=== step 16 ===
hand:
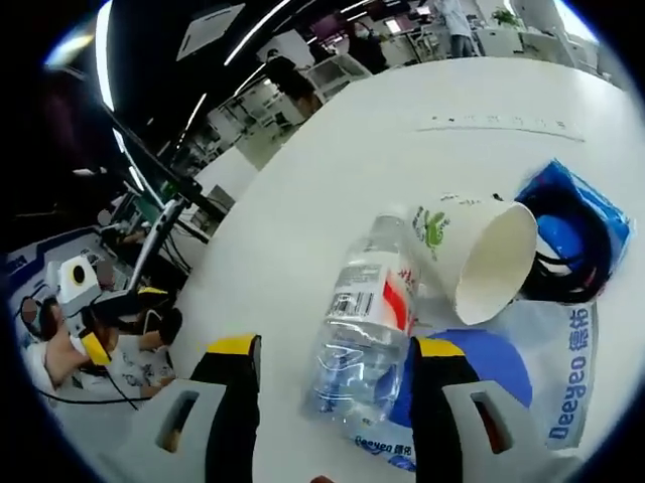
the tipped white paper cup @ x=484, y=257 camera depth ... 0.087 m
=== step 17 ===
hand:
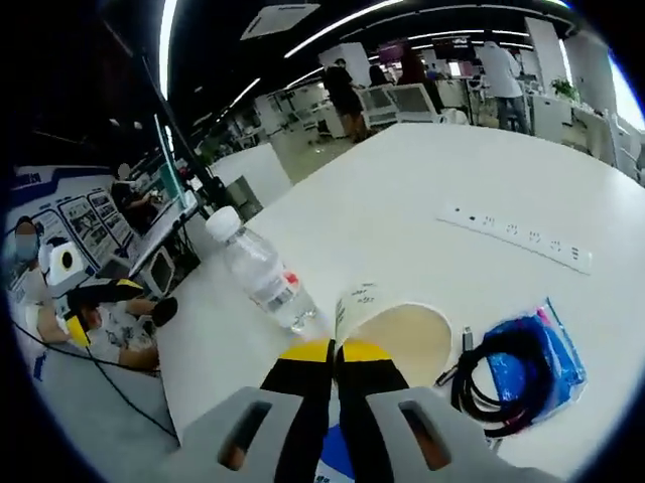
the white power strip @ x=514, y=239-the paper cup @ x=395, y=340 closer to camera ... the paper cup
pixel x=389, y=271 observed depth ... 0.285 m
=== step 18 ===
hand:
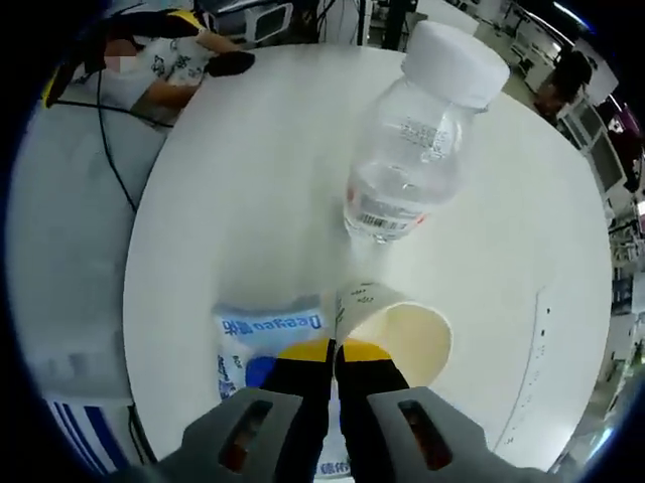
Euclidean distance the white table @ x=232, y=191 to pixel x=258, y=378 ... 0.191 m
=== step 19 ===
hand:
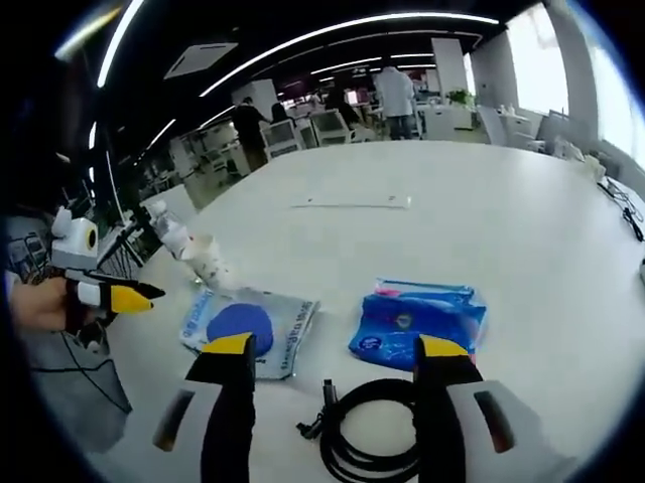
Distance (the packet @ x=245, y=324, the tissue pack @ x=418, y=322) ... 0.209 m
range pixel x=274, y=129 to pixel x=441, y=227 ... 2.744 m
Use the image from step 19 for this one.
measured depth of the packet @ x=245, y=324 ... 0.248 m
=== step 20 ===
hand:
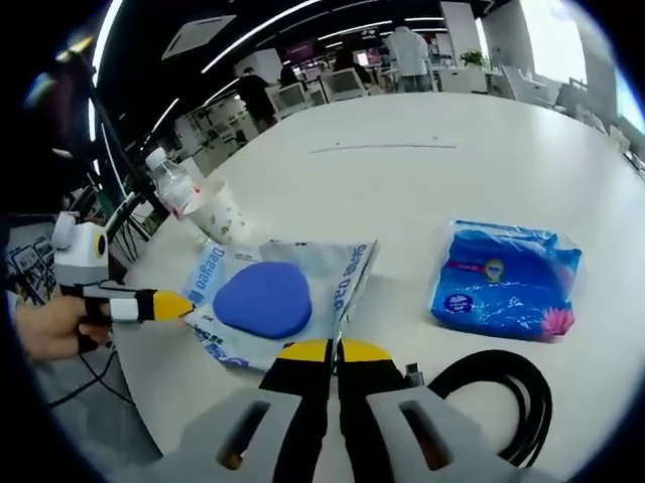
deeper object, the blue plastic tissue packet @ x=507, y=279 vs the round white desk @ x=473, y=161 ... the round white desk
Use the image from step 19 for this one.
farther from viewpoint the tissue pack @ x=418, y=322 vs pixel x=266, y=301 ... pixel x=266, y=301
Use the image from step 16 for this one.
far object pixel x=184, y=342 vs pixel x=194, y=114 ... pixel x=194, y=114
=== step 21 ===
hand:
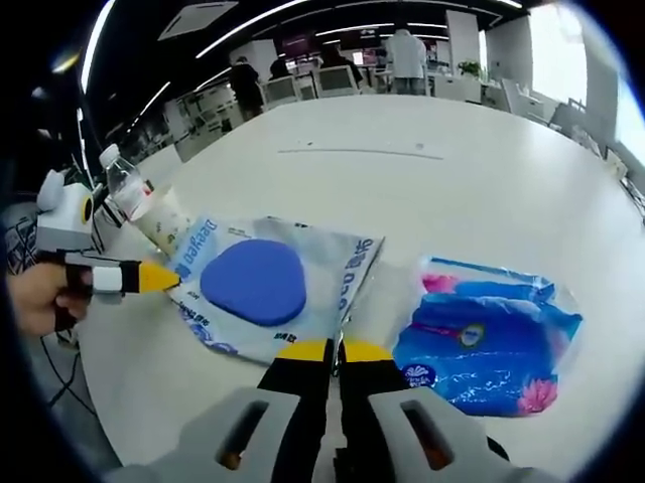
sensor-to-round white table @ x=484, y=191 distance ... 0.201 m
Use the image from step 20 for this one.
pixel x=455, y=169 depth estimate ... 0.246 m
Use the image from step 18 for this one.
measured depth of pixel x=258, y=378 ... 0.158 m
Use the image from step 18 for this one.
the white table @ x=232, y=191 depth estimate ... 0.208 m
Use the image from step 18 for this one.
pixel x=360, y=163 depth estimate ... 0.094 m
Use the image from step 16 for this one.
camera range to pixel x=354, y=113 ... 0.473 m
